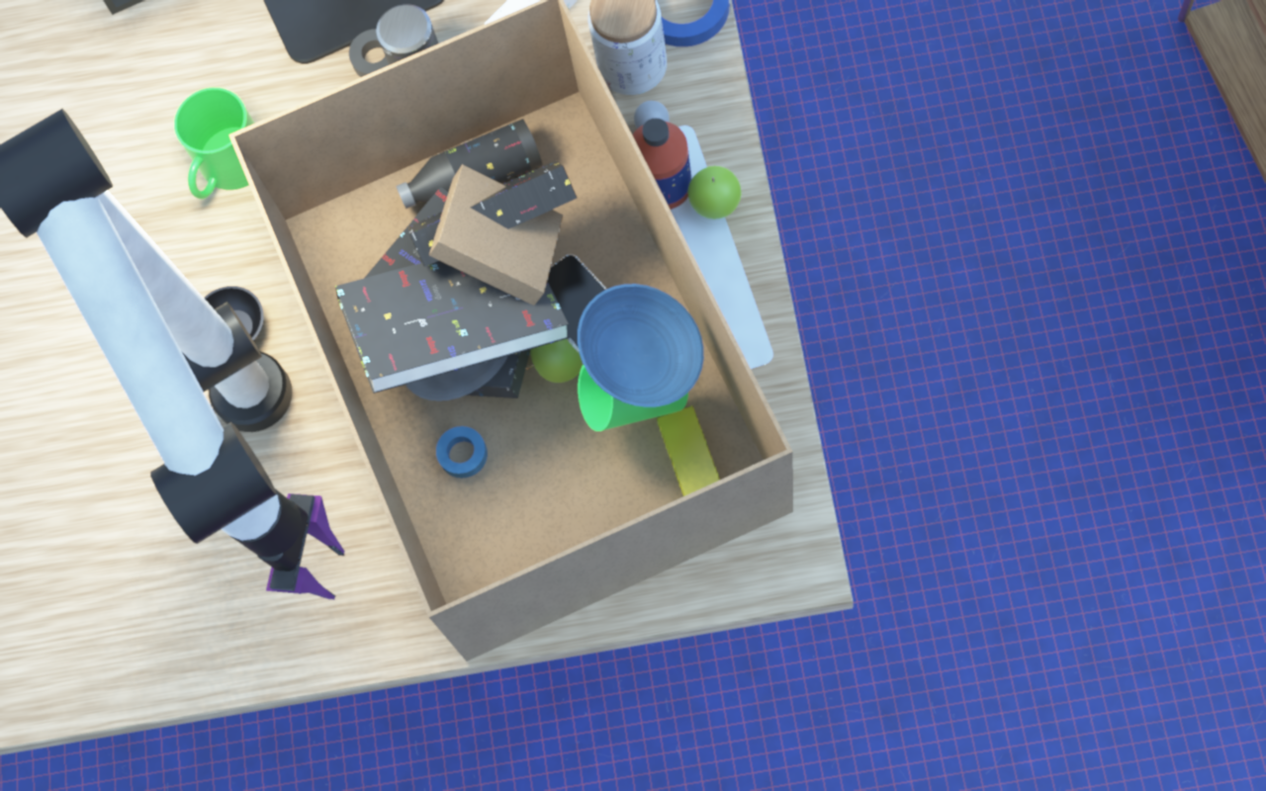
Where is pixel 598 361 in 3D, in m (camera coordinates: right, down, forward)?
(-0.037, -0.037, 1.971)

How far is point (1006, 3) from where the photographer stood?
318.0 cm

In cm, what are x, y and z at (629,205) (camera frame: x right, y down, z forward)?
(-0.4, -22.8, 219.3)

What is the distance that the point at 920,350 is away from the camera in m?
2.978

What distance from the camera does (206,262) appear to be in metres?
2.219

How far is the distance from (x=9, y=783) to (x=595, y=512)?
1317 millimetres

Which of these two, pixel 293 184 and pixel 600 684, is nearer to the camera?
pixel 293 184

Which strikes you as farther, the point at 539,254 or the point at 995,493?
the point at 995,493

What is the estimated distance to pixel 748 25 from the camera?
3209 millimetres

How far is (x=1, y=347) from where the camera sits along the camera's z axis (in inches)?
86.75

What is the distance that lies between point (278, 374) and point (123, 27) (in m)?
0.553

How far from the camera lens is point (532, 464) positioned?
2.093m

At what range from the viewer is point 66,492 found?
6.997 feet

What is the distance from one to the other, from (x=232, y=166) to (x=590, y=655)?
1.032 meters

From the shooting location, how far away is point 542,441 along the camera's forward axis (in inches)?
82.71

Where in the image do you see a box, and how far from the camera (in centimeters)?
[494, 243], 200.0 centimeters

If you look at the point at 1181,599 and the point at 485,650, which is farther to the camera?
the point at 1181,599

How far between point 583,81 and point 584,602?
617 mm
